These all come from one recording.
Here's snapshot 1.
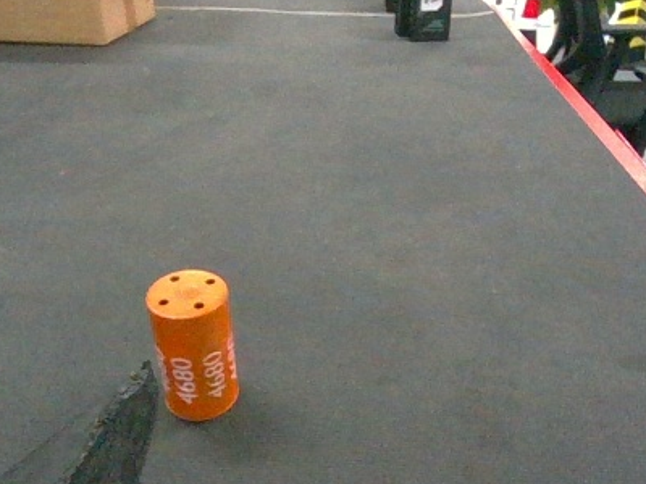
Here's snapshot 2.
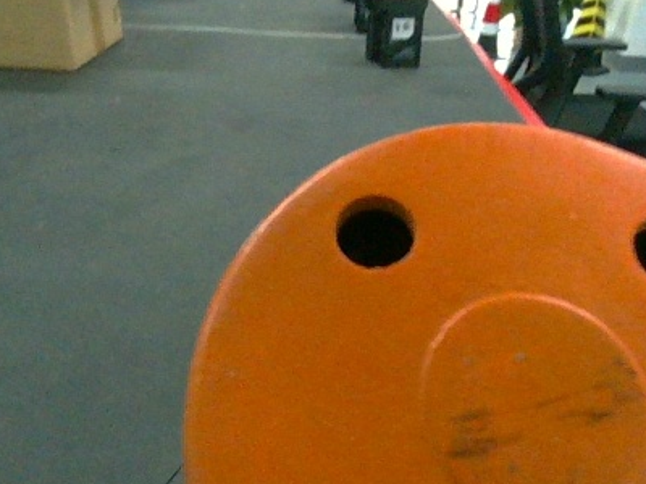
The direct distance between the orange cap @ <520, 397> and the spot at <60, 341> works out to 20.5 in.
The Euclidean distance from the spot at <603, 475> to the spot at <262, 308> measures 1.5 in.
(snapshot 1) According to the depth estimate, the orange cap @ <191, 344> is 14.1 in from the camera.
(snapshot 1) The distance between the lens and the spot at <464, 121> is 33.9 in.
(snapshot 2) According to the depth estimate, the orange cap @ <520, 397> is 2.6 in from the camera.
